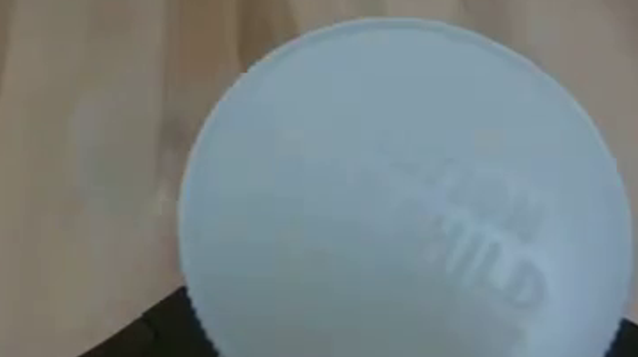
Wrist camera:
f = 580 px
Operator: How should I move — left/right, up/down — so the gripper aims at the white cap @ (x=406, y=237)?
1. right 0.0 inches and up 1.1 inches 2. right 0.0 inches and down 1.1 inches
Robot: 1.
